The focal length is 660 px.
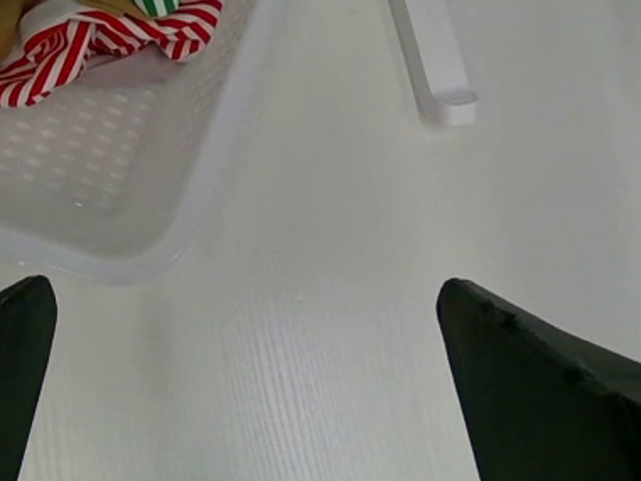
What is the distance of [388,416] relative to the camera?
41.0 centimetres

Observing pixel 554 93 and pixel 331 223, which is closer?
pixel 331 223

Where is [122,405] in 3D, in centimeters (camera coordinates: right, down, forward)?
(-11.3, 9.4, 37.0)

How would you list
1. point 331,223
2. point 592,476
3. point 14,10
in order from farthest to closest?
point 331,223, point 14,10, point 592,476

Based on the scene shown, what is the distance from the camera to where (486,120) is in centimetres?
45.7

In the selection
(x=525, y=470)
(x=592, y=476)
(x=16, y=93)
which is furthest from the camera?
(x=16, y=93)

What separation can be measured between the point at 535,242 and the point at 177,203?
26.2 cm

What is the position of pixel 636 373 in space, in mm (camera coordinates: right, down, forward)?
(45, 19, 98)

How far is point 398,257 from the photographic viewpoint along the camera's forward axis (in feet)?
1.399

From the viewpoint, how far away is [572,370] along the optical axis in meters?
0.097

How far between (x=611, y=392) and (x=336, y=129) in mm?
352

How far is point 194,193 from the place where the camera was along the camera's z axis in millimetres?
295

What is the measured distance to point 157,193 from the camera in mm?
329

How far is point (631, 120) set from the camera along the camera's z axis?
48.8 centimetres

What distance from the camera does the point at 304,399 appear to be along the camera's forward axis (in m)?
0.398

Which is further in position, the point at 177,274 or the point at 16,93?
the point at 177,274

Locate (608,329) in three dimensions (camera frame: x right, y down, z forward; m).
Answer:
(0.190, 0.059, 0.458)

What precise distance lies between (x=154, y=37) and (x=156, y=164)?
69mm

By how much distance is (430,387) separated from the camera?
420mm

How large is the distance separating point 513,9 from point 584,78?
0.071 metres

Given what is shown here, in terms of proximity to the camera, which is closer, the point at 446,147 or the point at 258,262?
the point at 258,262

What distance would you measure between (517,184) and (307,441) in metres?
0.219

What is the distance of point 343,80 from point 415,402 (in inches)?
8.30
